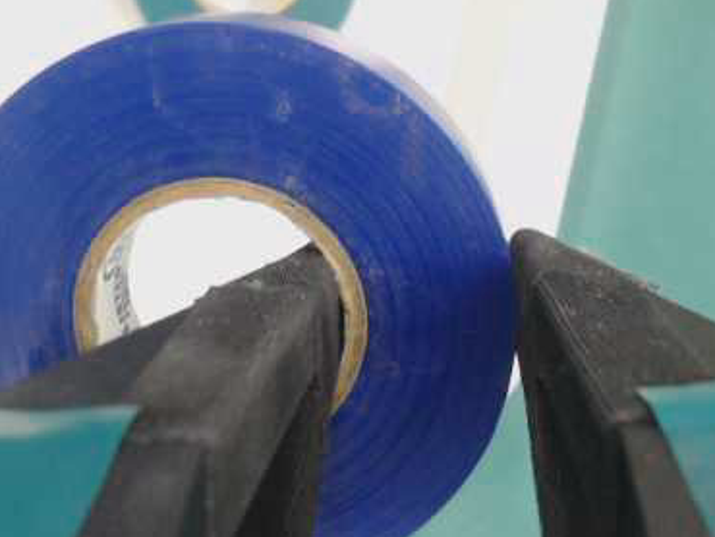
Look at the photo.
### is the surface at (571, 196) further away than 8 inches from cam
Yes

### How much farther off is the surface at (677, 49) than the surface at (360, 400)?
9.1 inches

### Along the viewing direction, how far away is the surface at (710, 136)?
15.4 inches

### Find the depth of the blue tape at (201, 122).
5.8 inches

